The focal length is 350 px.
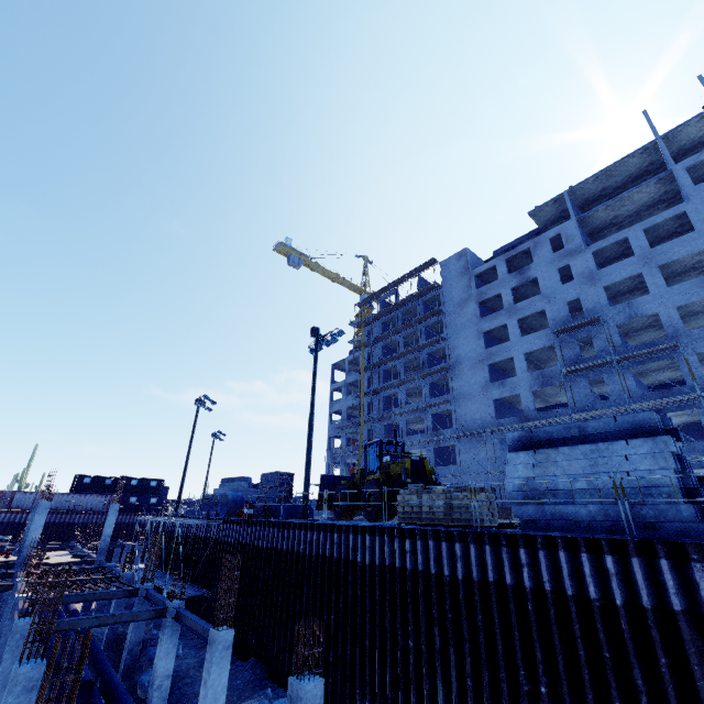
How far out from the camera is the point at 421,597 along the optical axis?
1120 cm

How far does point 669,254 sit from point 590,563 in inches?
1255

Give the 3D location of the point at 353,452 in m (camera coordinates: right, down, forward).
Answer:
(0.23, 13.81, 48.31)

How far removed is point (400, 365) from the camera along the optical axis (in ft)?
160

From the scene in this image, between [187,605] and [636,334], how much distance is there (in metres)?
43.1

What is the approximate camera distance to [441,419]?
44.2 metres

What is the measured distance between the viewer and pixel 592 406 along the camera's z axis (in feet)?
98.2

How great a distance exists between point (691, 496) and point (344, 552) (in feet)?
37.0

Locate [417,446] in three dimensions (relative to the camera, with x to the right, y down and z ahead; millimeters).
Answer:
(7926, 11389, 42625)

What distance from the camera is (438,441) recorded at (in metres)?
40.6

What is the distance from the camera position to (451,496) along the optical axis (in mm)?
12672

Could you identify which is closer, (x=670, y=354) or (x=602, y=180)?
(x=670, y=354)

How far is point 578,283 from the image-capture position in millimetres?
33844

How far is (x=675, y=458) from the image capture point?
8.56m

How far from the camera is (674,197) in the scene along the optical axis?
33.2 meters

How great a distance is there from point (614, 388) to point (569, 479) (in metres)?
25.4

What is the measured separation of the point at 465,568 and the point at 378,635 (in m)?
4.29

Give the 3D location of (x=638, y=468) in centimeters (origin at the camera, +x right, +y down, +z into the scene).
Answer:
(704, 285, 865)

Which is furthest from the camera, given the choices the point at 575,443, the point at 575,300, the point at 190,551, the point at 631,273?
the point at 575,300

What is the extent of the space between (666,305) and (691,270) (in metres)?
5.89

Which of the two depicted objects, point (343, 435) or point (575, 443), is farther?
point (343, 435)

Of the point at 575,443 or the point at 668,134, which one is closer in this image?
the point at 575,443

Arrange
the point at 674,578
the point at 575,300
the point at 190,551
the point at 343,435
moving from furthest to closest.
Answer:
the point at 343,435, the point at 575,300, the point at 190,551, the point at 674,578
